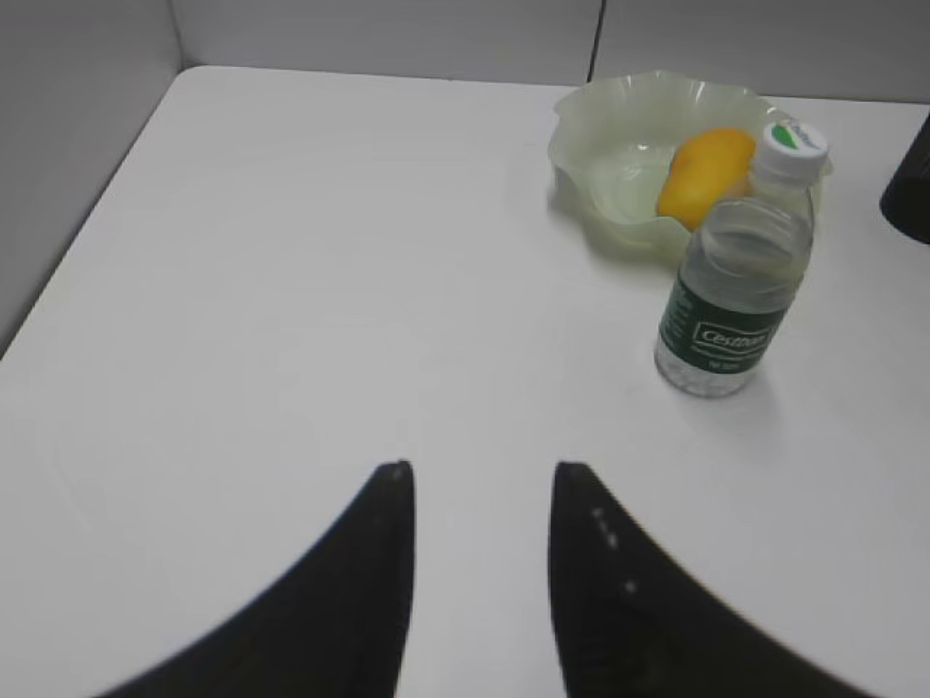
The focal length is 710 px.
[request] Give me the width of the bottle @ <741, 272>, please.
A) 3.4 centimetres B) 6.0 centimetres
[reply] B) 6.0 centimetres
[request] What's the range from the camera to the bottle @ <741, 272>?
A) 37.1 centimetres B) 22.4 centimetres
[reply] A) 37.1 centimetres
